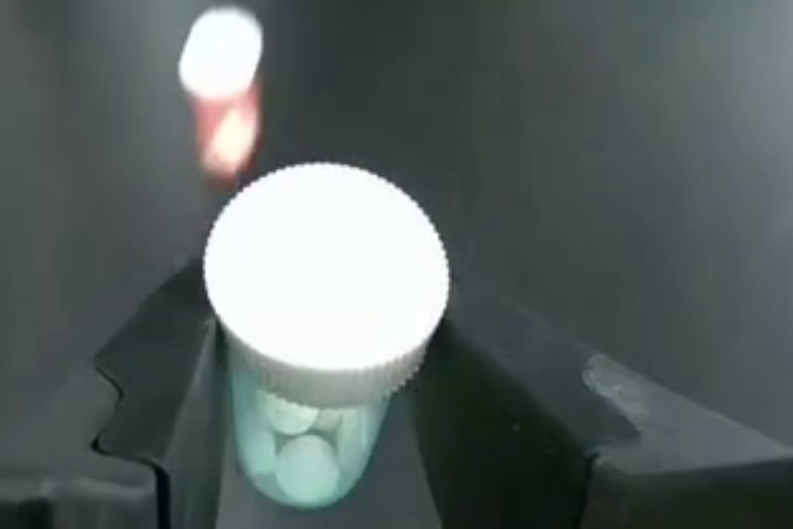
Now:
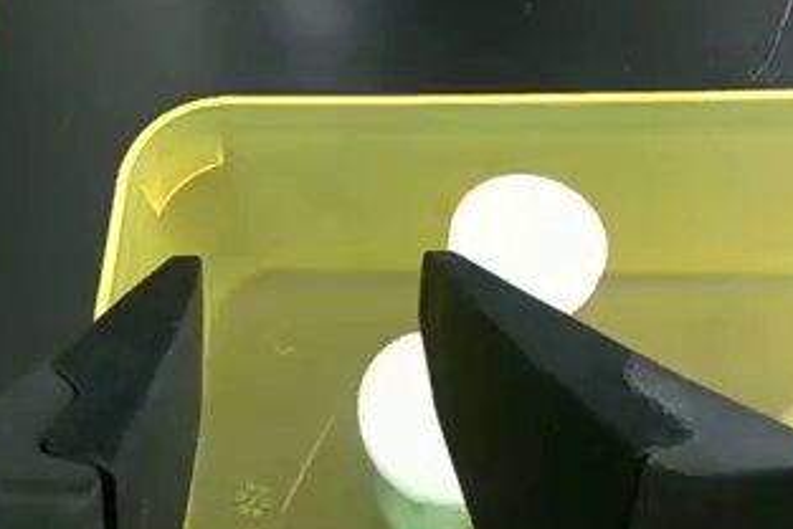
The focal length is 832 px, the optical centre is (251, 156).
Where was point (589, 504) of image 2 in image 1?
on the gripper
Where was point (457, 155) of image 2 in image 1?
out of view
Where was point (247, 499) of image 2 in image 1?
out of view
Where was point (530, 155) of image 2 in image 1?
out of view
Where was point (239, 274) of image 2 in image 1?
out of view
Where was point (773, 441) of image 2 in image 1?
on the gripper
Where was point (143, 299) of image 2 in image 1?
on the gripper
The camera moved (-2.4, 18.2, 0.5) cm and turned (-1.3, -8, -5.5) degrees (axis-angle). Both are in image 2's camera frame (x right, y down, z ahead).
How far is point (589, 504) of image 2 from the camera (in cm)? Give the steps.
Match in image 1: it moves with the camera, so can't triangulate
Depth: about 6.7 cm
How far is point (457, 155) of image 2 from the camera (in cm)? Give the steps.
Match in image 1: out of view, so can't triangulate
Depth: about 17.1 cm
